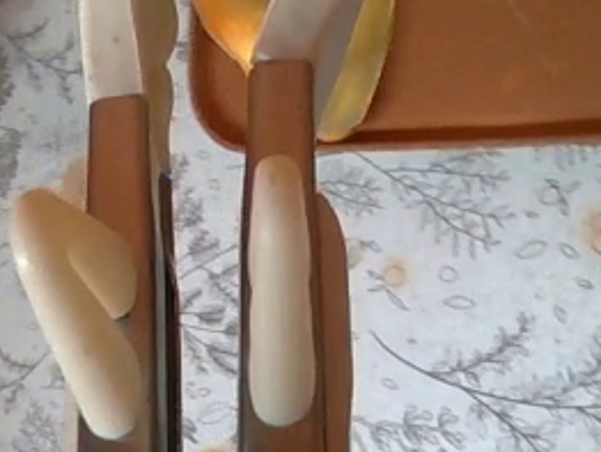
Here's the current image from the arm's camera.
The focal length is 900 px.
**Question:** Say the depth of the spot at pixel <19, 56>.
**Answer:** ~48.3cm

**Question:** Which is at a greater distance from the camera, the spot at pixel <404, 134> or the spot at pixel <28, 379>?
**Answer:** the spot at pixel <28, 379>

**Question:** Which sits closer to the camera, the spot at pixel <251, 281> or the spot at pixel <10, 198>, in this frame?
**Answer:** the spot at pixel <251, 281>

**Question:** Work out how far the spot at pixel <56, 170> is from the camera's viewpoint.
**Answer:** ~46.5cm

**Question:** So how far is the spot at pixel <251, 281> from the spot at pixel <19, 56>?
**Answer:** ~43.7cm

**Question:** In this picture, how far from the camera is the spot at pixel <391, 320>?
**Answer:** ~34.8cm

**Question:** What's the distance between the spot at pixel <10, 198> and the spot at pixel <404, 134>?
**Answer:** ~24.5cm

